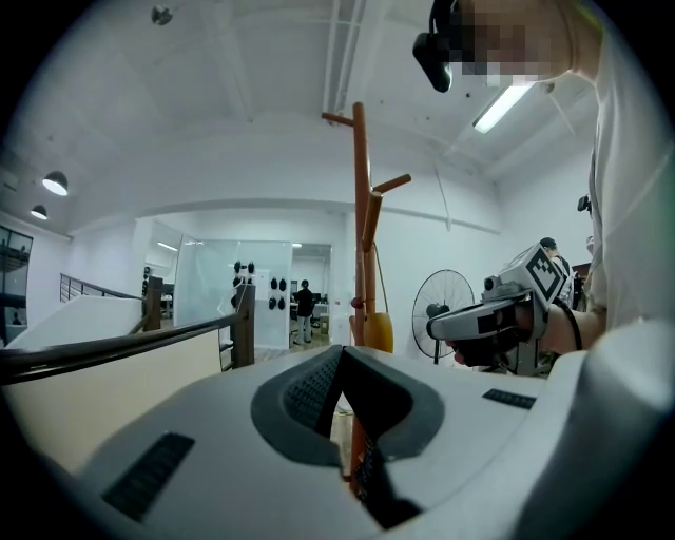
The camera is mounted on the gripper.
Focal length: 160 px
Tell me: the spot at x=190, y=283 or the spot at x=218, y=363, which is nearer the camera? Looking at the spot at x=190, y=283 and the spot at x=218, y=363, the camera sits closer to the spot at x=218, y=363.
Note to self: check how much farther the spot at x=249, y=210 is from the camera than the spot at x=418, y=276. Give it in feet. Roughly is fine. Compared with the spot at x=418, y=276, the spot at x=249, y=210 is farther from the lens by 6 ft.
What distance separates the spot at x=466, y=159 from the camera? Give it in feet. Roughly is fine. In this image, the depth of the spot at x=466, y=159 is roughly 6 ft.
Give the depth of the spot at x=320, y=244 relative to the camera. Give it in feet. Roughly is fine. The distance between the lens and the spot at x=320, y=244 is 12 ft.
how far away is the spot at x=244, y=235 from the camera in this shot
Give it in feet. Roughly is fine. The spot at x=244, y=235 has a depth from the camera of 11 ft.
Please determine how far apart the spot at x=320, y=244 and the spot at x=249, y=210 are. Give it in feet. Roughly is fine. The actual distance between the spot at x=320, y=244 and the spot at x=249, y=210 is close to 6 ft.
